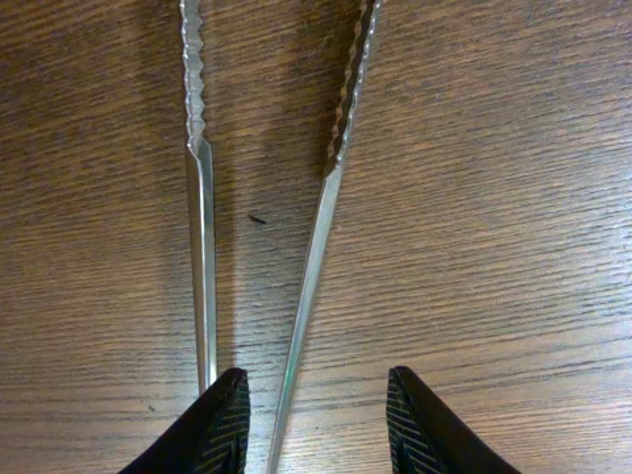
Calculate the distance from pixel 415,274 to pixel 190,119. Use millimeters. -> approx. 78 millimeters
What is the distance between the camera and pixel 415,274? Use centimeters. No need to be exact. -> approx. 13 centimeters
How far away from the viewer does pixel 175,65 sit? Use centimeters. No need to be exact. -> approx. 11 centimeters
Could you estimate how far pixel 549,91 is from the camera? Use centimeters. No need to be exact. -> approx. 10 centimeters
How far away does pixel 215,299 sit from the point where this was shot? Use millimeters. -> approx. 140 millimeters
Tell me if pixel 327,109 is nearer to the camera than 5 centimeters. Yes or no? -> no
